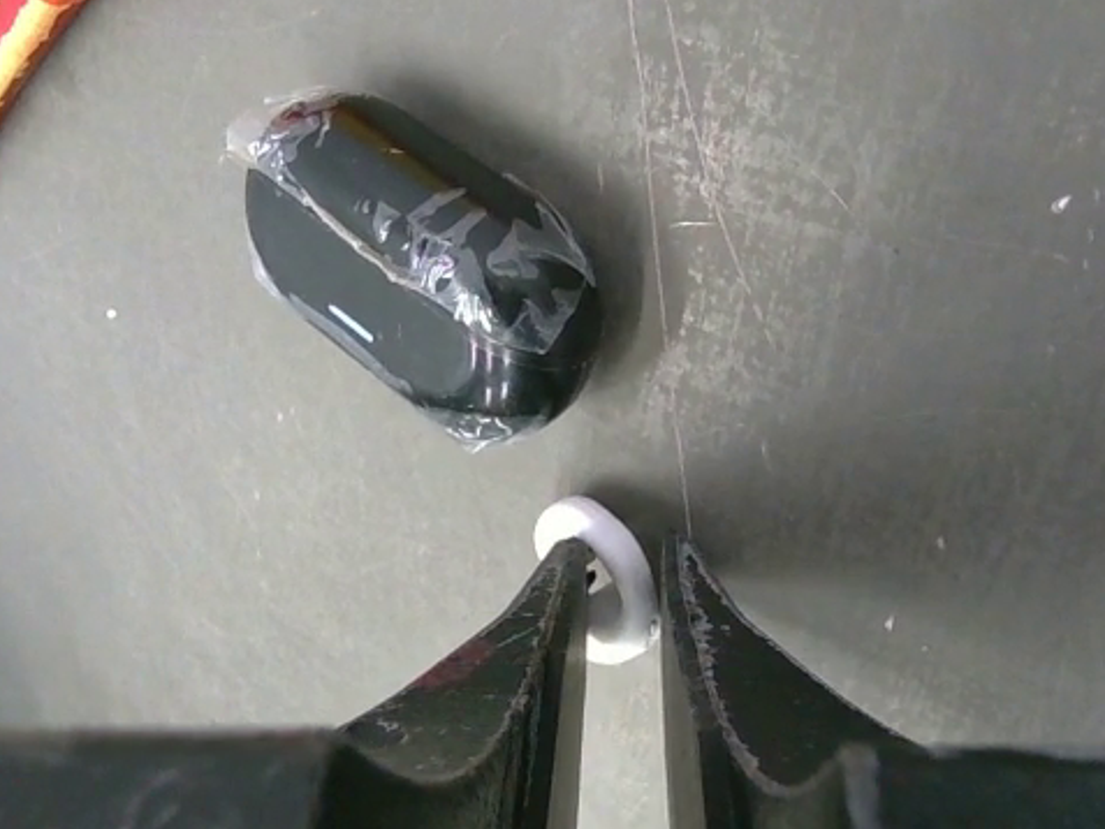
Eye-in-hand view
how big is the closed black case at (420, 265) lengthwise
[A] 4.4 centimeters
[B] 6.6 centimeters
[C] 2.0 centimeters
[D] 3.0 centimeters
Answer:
[B] 6.6 centimeters
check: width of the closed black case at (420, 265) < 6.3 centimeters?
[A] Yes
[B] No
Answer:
[A] Yes
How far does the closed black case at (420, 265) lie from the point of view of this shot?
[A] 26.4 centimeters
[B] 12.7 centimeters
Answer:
[B] 12.7 centimeters
